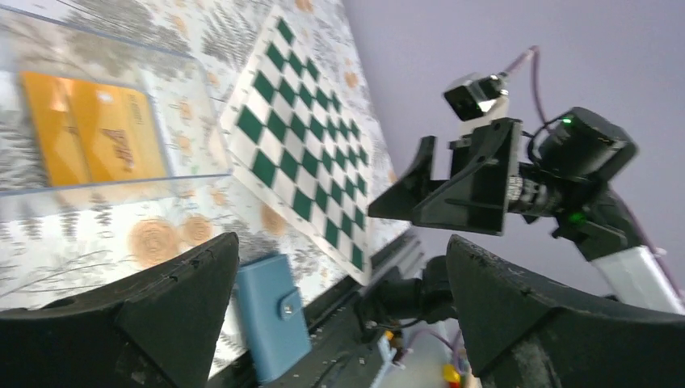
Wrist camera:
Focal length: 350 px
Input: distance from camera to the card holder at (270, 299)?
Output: roughly 12.8 inches
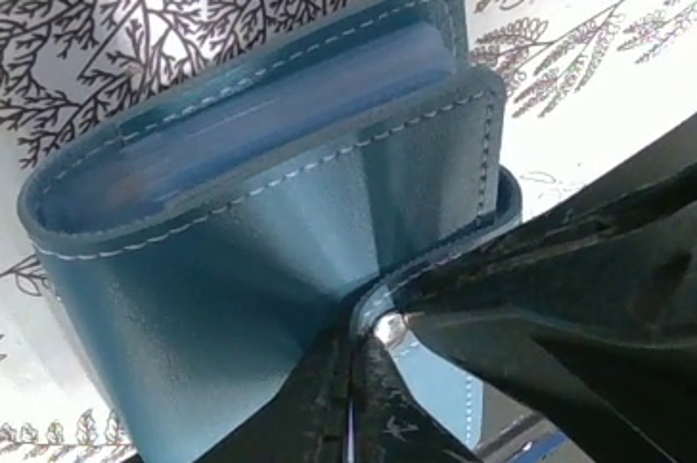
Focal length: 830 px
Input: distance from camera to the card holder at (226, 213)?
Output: roughly 4.4 inches
